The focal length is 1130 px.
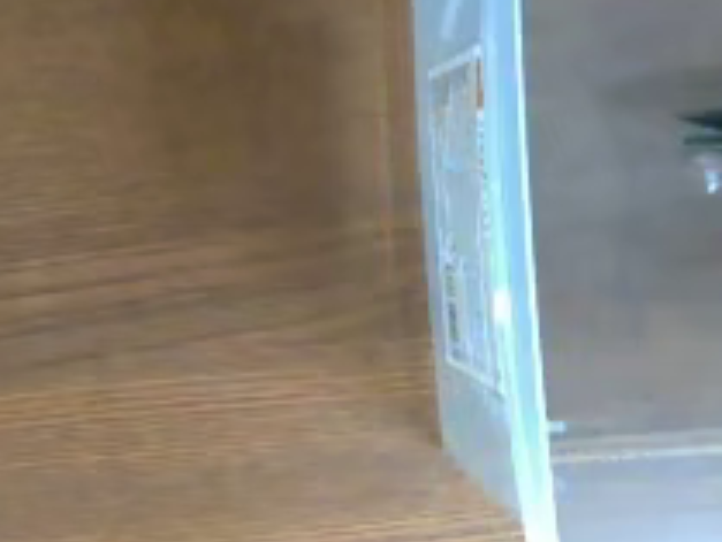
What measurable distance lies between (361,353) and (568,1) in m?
0.120

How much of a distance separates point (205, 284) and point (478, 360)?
0.276 feet

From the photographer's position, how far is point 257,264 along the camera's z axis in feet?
1.082

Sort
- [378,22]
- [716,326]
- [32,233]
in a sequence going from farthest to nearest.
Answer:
1. [716,326]
2. [378,22]
3. [32,233]

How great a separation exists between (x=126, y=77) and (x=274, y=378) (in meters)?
0.098

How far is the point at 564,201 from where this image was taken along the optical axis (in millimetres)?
351

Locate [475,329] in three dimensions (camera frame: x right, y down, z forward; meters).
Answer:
(0.026, 0.014, 0.290)

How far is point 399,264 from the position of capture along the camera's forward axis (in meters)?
0.340

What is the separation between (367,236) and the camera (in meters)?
0.338

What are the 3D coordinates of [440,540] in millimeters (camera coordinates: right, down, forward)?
(22, 80, 347)

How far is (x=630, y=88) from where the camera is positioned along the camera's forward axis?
13.95 inches

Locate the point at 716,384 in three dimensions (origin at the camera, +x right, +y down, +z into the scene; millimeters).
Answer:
(102, 34, 366)

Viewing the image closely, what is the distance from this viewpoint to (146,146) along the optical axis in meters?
0.320

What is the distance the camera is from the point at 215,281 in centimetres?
32.7

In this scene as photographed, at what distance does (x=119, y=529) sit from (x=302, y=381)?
6.9 cm

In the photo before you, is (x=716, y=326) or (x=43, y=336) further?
(x=716, y=326)

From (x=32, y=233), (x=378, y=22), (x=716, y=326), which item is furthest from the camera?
(x=716, y=326)

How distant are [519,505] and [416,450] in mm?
93

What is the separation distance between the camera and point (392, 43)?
1.104ft

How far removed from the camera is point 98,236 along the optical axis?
318 mm

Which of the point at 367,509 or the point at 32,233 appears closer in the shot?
the point at 32,233

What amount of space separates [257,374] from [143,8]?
112 mm

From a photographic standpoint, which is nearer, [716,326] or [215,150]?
[215,150]
